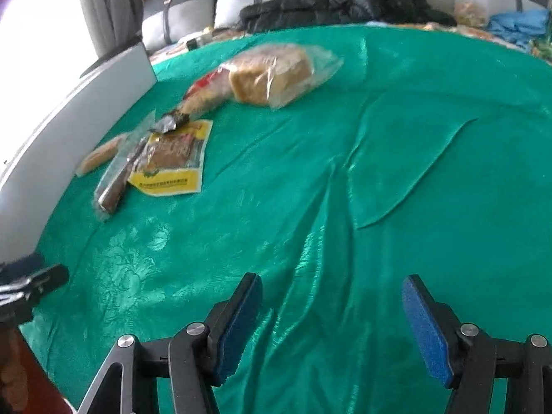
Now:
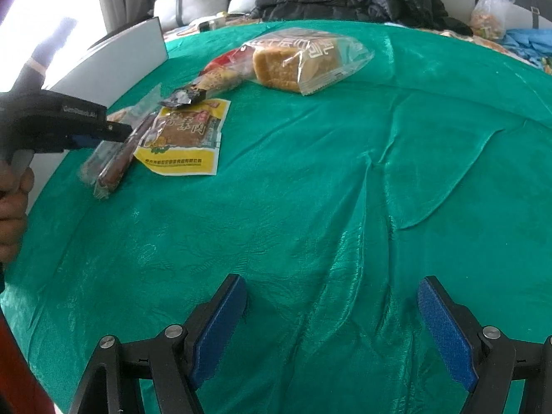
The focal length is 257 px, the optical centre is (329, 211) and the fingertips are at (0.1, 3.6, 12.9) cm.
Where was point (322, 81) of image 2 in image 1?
[292, 94]
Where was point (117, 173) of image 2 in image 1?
[115, 197]
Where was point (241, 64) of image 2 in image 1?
[219, 85]
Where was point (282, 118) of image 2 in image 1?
[258, 132]
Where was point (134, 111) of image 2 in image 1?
[131, 135]
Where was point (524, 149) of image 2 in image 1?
[499, 136]
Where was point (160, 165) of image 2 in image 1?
[152, 187]
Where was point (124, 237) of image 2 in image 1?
[125, 253]
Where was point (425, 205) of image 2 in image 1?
[387, 202]
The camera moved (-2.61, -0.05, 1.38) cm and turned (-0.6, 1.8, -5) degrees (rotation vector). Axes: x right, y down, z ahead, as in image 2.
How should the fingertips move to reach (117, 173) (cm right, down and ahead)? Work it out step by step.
Same point in image 1: (115, 197)
Lens distortion: too large to triangulate
Estimated depth ≈ 16.1 cm
Right of the camera ≈ -18.0 cm
Down from the camera ≈ -3.2 cm
Offset = (right, down, depth) − fingertips = (-18.0, -3.2, 16.1) − (0.1, 3.6, 12.9) = (-18.1, -6.8, 3.2) cm
Between the fingers? no
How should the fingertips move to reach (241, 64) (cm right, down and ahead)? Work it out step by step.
Same point in image 1: (219, 85)
Lens distortion: too large to triangulate
Estimated depth ≈ 23.2 cm
Right of the camera ≈ -9.5 cm
Down from the camera ≈ -15.7 cm
Offset = (right, down, depth) − fingertips = (-9.5, -15.7, 23.2) − (0.1, 3.6, 12.9) = (-9.6, -19.3, 10.3) cm
Between the fingers? no
